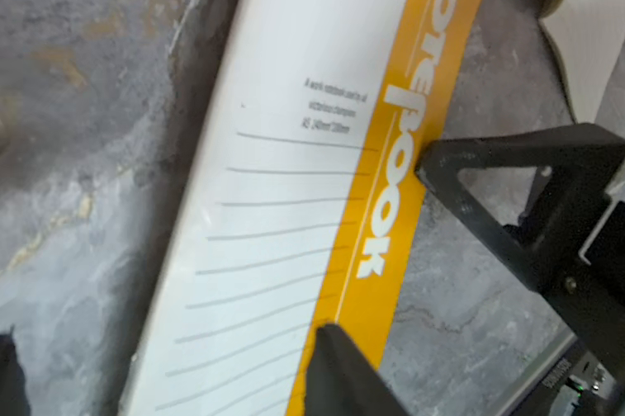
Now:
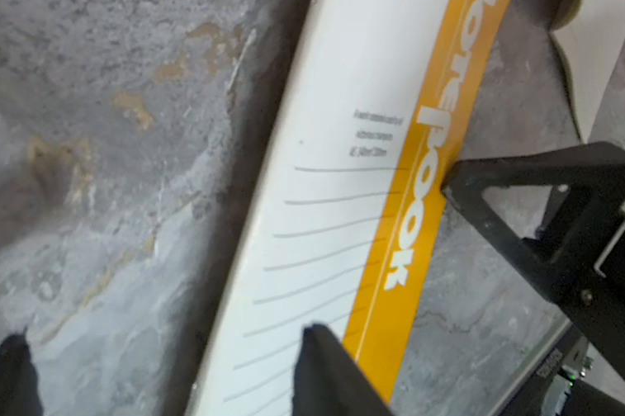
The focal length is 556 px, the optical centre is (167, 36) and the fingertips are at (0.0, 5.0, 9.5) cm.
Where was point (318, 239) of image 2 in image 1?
[271, 213]
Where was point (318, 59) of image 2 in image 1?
[259, 22]
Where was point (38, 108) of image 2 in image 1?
out of view
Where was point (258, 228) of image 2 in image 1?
[199, 195]
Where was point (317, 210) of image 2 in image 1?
[266, 181]
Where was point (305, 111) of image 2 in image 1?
[246, 75]
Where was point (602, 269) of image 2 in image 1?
[586, 256]
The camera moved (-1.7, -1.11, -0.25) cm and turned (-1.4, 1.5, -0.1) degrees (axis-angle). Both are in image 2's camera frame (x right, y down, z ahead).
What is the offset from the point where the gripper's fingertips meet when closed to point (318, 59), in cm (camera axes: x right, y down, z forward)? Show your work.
Match in image 1: (259, 22)
Lens distortion: small
Corrected for the turn = (259, 22) rotated by (1.4, -1.5, 0.1) degrees = (244, 9)
Disparity in x = 244 - 318 = -74 px
Pixels from centre = 244 - 167 = 77 px
Depth = (focal length * move right - pixels from centre * move ahead) / disparity = (556 * (-1.7) - 77 * (-0.25)) / (-74) = (-945.2 - (-19.25)) / (-74) = -925.95 / (-74) = 12.5 cm
Right of the camera = (x - centre x) * depth / focal length = (318 - 167) * 12.5 / 556 = 3.4 cm
Down from the camera = (y - centre y) * depth / focal length = (59 - 36) * 12.5 / 556 = 0.5 cm
Offset = (right, down, depth) - fingertips = (3.4, 0.5, 12.5) - (0.0, 5.0, 9.5) = (3.4, -4.5, 3.0) cm
Between the fingers? no
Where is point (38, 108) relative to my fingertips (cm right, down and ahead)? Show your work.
Match in image 1: out of view, so can't triangulate
Estimated depth ≈ 9.8 cm
Right of the camera = (x - centre x) * depth / focal length = (38 - 167) * 9.8 / 556 = -2.3 cm
Down from the camera = (y - centre y) * depth / focal length = (108 - 36) * 9.8 / 556 = 1.3 cm
Offset = (right, down, depth) - fingertips = (-2.3, 1.3, 9.8) - (0.0, 5.0, 9.5) = (-2.3, -3.7, 0.3) cm
Between the fingers? no
